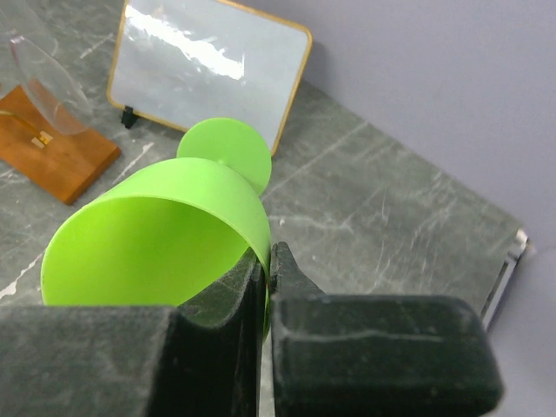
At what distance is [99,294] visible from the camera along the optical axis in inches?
5.85

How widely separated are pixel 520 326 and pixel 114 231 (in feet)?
1.902

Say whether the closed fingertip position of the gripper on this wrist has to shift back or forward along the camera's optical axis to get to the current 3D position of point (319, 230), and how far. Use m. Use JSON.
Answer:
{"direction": "forward", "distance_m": 0.406}

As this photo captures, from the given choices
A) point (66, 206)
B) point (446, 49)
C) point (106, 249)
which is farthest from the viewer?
point (66, 206)

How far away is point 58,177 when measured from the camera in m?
0.526

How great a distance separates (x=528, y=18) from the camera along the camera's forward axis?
35.8cm

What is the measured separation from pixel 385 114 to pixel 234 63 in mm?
269

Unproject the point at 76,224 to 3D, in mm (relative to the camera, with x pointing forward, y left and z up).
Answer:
(135, 83, -7)

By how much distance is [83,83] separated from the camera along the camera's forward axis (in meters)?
0.607

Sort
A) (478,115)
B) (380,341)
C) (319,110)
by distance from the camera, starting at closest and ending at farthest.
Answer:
(380,341), (478,115), (319,110)

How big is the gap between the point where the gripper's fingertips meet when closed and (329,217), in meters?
0.422

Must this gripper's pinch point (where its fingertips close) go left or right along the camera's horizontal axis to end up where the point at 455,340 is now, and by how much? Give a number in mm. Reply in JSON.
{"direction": "right", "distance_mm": 19}

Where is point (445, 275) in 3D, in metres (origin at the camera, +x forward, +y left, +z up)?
(0.550, -0.260, -0.113)

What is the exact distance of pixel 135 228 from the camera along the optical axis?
168 mm

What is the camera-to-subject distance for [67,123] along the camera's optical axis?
44.4 cm

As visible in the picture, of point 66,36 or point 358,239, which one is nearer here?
point 358,239

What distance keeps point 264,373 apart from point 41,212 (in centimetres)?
41.9

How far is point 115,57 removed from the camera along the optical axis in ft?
1.803

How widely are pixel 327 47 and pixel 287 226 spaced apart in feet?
0.979

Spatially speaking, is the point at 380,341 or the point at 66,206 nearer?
the point at 380,341

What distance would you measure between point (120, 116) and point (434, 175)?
565mm

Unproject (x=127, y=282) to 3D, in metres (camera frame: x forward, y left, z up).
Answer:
(0.160, 0.074, -0.036)

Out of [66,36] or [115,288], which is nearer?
[115,288]

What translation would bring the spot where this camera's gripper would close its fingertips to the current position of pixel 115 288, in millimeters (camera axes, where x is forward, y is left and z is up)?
(5, 74, -21)

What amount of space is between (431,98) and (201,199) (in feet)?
1.616

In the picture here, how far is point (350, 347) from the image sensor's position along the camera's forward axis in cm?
3.2

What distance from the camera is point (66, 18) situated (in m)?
0.651
